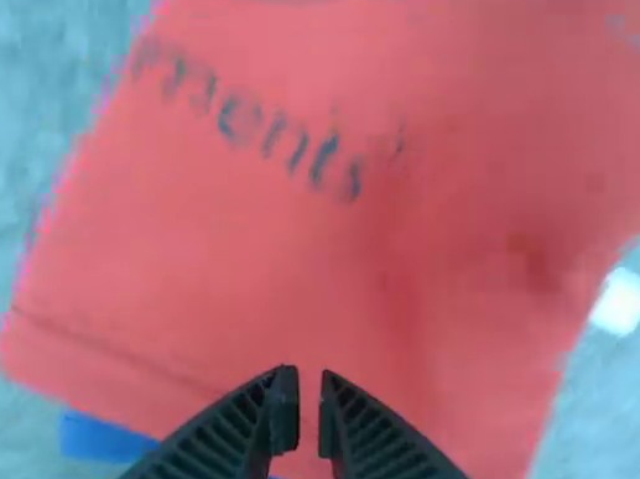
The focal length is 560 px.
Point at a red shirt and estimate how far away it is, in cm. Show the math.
Location: (341, 243)
Opposite edges: (107, 107), (596, 293)
Apparent span = √((596 - 107)² + (293 - 107)²) = 523 px
Real span ≈ 21.8 cm
Depth = focal length · real span / apparent span = 560 · 21.8 / 523 = 23.3 cm
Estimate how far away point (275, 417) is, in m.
0.118
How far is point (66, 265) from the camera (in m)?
0.212
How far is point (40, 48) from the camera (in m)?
0.204
